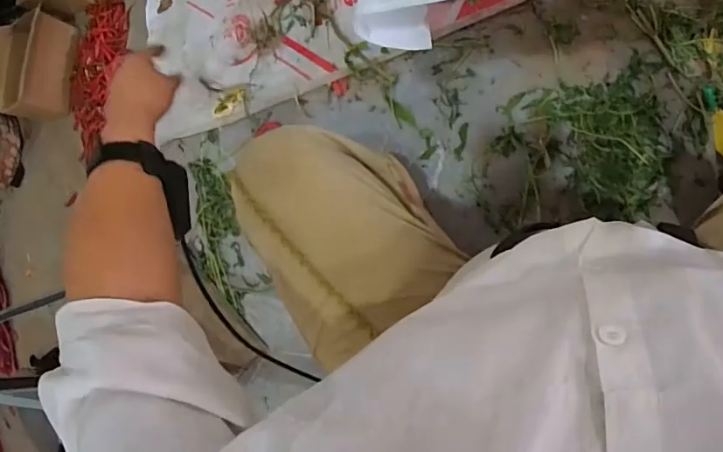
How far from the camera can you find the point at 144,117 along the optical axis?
1.439 ft

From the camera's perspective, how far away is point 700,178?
715 mm

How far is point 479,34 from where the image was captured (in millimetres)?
871

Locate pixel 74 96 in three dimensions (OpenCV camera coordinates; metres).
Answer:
(-0.862, -0.320, 1.379)

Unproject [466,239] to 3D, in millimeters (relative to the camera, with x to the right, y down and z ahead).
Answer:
(163, 22, 832)

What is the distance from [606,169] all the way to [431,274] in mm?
441

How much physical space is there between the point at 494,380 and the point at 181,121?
1051 mm

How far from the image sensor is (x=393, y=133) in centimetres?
94.1

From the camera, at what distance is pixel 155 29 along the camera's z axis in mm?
1187

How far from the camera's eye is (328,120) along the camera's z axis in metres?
1.015

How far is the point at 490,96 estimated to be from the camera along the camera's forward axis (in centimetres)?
86.9

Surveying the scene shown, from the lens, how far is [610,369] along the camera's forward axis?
20.7 centimetres

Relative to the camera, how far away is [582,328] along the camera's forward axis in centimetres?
22.8

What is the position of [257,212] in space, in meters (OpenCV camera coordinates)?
(-0.096, -0.010, 0.488)
